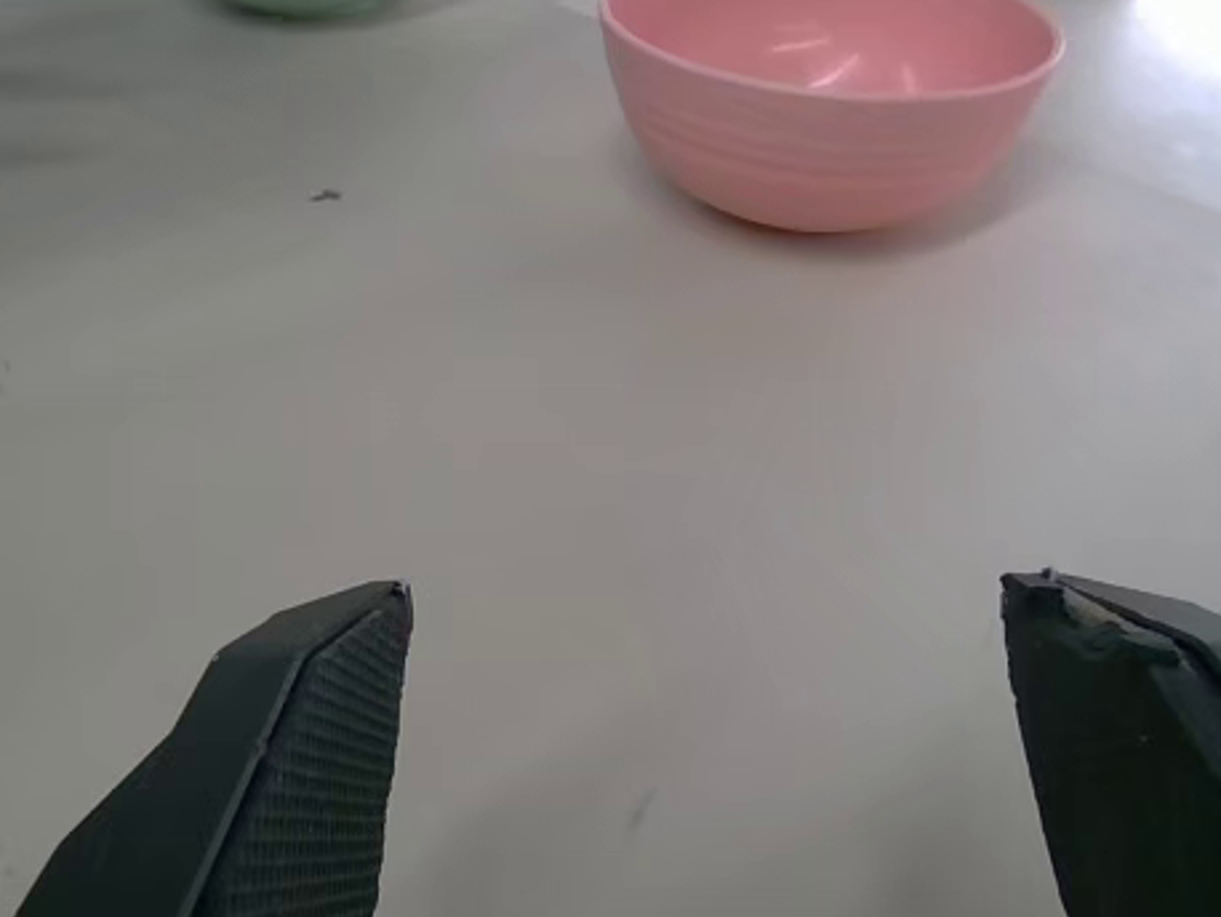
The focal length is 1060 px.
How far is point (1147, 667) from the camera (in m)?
0.074
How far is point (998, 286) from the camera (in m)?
0.293
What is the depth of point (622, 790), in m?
0.158
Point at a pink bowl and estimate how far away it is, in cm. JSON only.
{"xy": [827, 49], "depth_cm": 35.4}
